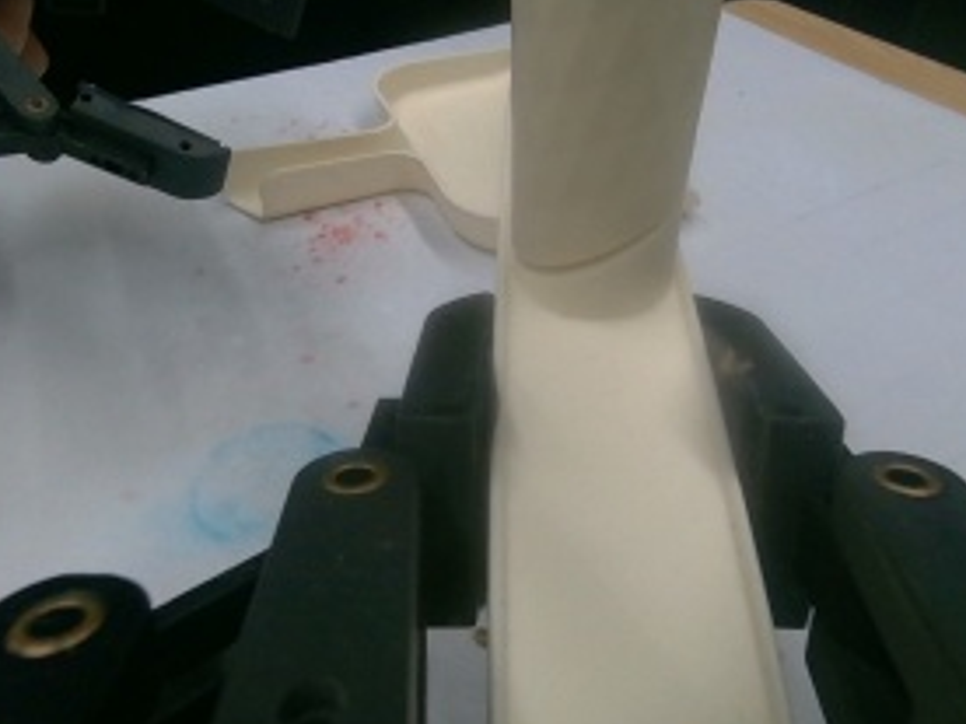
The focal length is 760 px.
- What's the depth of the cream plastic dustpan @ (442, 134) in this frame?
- That's 38.2cm.
